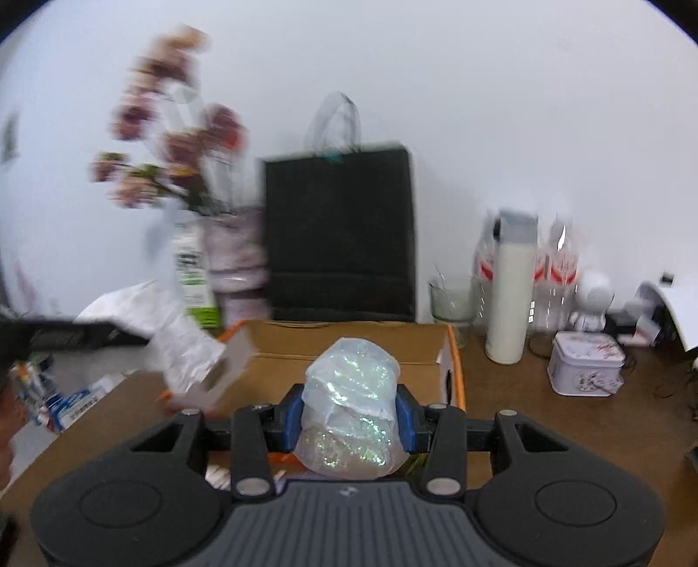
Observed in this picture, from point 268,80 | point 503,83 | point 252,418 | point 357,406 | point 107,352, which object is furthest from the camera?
point 268,80

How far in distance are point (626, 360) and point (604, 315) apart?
11.1 centimetres

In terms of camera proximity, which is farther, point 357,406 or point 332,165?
point 332,165

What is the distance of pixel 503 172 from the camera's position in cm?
47.6

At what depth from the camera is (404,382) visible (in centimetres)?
44.6

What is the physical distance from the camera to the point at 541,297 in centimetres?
50.6

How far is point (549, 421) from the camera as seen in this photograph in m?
0.336

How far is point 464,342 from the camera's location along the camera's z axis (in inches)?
19.87

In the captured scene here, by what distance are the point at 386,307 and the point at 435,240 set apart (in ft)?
0.531

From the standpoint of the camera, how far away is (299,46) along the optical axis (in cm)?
46.3

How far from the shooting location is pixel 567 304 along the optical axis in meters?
0.500

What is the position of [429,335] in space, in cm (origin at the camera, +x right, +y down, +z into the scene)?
(11.4, 3.0, 45.9)

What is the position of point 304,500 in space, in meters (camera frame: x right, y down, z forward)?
(-0.008, 0.034, 0.052)

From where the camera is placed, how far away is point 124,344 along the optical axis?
0.216 metres

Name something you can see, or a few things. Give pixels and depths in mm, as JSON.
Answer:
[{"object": "open cardboard box", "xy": [291, 370], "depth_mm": 488}, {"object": "shiny plastic bag", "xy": [351, 410], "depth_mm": 112}]

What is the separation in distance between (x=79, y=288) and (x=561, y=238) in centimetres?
152.9

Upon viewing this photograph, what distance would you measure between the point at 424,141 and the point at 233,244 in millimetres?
381

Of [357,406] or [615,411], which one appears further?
[615,411]
